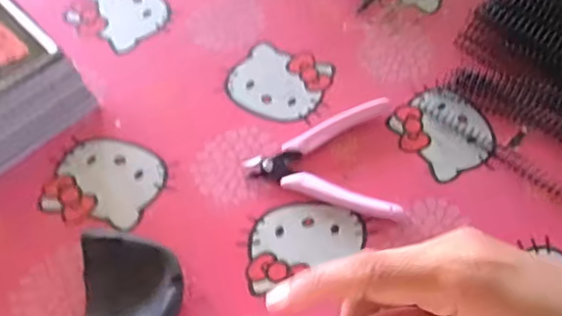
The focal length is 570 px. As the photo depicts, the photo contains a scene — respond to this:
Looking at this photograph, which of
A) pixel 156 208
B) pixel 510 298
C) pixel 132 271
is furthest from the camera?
pixel 156 208

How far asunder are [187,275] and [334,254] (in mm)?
105

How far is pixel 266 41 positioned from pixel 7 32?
0.19 meters

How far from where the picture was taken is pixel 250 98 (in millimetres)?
475

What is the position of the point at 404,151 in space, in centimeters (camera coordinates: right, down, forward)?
(9.9, -0.5, 44.1)

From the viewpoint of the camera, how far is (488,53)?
0.47 metres

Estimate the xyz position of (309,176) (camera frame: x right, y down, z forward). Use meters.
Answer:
(0.022, 0.014, 0.428)

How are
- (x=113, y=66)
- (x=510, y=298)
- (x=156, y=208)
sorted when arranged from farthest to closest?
(x=113, y=66) > (x=156, y=208) > (x=510, y=298)

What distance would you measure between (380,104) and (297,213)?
11.4 centimetres

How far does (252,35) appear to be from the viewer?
0.51 m

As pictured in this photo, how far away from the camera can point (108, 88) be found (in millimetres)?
488

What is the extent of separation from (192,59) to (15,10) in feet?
0.43

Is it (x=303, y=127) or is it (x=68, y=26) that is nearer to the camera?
(x=303, y=127)

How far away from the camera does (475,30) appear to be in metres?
0.48

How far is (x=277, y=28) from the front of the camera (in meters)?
0.51

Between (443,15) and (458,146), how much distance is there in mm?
138

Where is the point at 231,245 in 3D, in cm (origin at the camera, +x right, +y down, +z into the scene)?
(-3.4, 6.3, 41.6)

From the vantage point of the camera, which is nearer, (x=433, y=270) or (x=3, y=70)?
(x=433, y=270)

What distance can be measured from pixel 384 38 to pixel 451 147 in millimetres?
123

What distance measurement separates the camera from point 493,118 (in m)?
0.45

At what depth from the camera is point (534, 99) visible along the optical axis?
0.44m

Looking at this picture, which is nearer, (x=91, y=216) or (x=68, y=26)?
(x=91, y=216)

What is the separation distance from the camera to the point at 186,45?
0.51 meters
